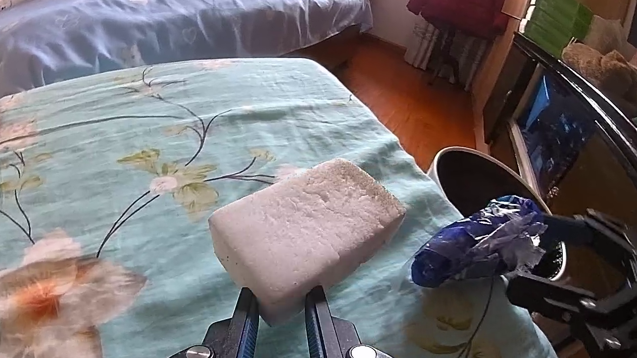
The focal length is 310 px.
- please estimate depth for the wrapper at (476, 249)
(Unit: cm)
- about 14.1 cm
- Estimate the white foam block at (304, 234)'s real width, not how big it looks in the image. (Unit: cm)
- about 5.0 cm
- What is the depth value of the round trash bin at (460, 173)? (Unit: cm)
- about 34.4 cm
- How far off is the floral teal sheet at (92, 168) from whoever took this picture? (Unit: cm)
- about 20.1 cm
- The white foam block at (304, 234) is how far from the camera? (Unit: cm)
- about 11.9 cm
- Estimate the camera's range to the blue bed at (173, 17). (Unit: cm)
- about 46.7 cm
